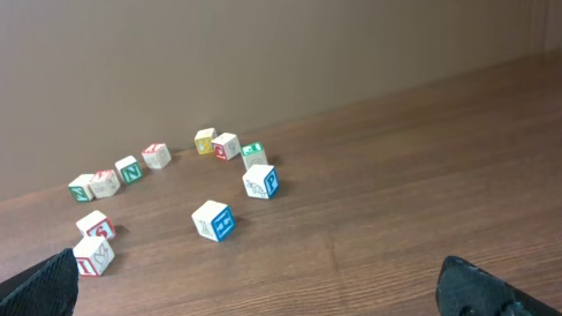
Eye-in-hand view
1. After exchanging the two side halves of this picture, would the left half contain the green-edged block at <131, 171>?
no
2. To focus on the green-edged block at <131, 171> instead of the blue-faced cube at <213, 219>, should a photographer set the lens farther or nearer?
farther
